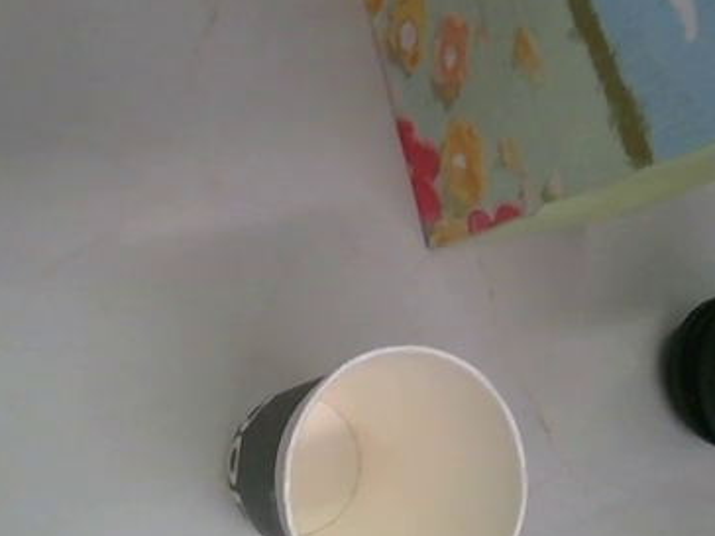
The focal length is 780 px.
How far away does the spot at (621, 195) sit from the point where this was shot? Approximately 0.324 m
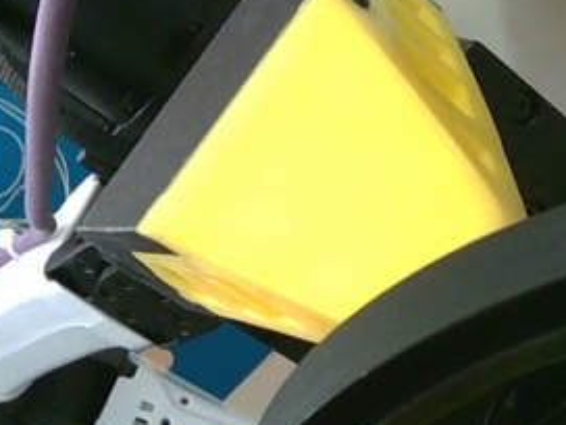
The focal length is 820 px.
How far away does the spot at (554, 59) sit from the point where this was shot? Approximately 0.166 m
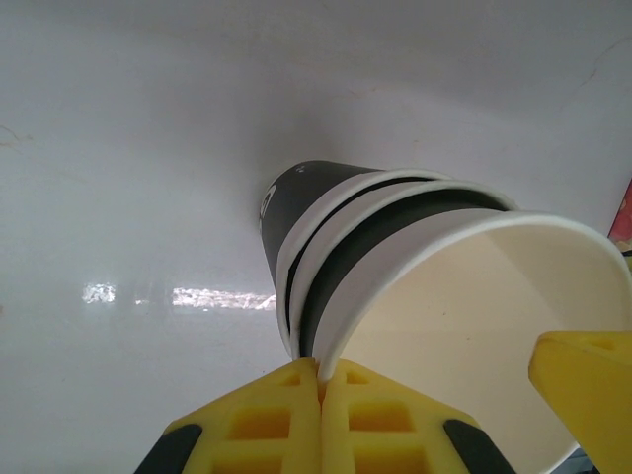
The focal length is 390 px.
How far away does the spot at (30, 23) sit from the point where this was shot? Approximately 0.166 m
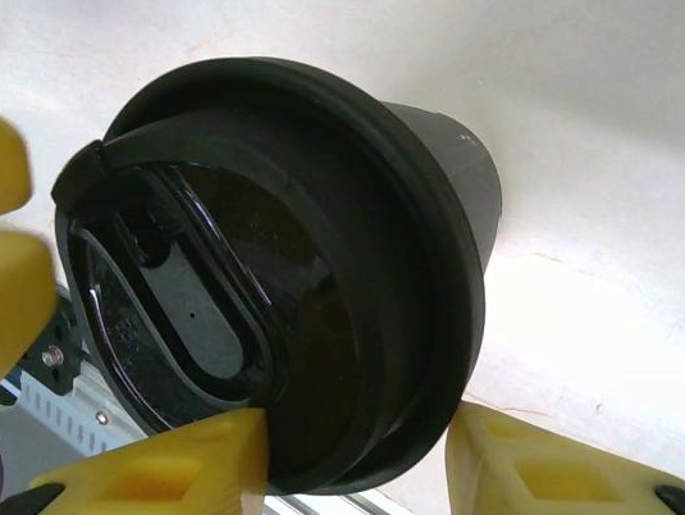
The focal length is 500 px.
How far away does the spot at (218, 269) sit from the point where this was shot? Approximately 0.080 m
